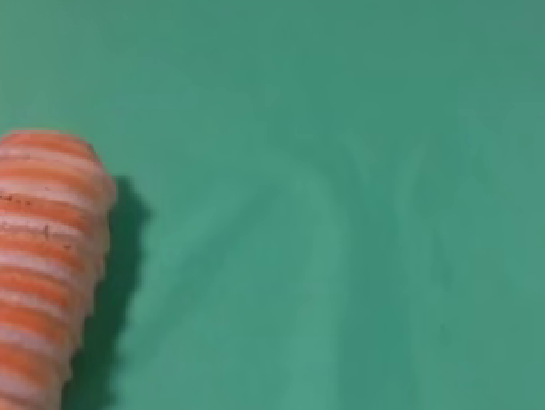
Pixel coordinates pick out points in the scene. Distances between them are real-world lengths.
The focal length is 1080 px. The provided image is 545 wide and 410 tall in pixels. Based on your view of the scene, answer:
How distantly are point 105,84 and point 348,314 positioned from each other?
0.178 m

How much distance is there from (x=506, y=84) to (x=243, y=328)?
0.174m

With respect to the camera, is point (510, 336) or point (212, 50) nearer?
point (510, 336)

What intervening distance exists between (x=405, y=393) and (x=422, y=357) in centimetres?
1.7

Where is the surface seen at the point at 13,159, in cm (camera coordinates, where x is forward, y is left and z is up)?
(43.3, 10.4, 1.8)

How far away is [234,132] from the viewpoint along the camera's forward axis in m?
0.492

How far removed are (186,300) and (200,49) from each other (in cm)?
15.2

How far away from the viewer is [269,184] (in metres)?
0.470

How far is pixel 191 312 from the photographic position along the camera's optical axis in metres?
0.428

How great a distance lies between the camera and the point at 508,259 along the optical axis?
0.433 m

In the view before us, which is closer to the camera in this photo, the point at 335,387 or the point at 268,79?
the point at 335,387

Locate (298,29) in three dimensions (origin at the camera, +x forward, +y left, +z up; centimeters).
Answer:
(53.5, -1.3, 8.6)

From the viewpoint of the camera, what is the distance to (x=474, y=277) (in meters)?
0.429

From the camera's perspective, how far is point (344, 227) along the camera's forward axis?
0.450m

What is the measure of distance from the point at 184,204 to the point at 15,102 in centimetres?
11.0

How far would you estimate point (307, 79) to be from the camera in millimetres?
512

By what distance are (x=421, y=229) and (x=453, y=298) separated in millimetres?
37

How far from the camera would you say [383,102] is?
0.497 meters

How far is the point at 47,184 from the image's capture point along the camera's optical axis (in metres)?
0.425

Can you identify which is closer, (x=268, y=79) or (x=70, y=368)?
(x=70, y=368)

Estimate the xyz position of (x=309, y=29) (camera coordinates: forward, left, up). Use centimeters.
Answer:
(53.4, -1.8, 8.6)
